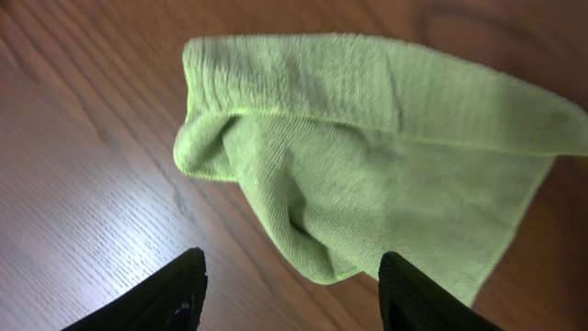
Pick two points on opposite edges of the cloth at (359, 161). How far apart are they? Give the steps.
Real size ≈ 28.1 cm
Endpoints: (177, 136), (536, 186)
Size in pixels = sqrt((536 - 177)^2 + (186 - 136)^2) = 362 px
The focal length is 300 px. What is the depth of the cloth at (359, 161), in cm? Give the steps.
Distance = focal length * real size / size in pixels = 300 * 28.1 / 362 = 23.3 cm
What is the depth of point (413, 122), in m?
0.224
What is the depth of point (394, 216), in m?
0.229
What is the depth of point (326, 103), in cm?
21.8
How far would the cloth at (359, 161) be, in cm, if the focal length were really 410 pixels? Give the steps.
Distance = focal length * real size / size in pixels = 410 * 28.1 / 362 = 31.8 cm
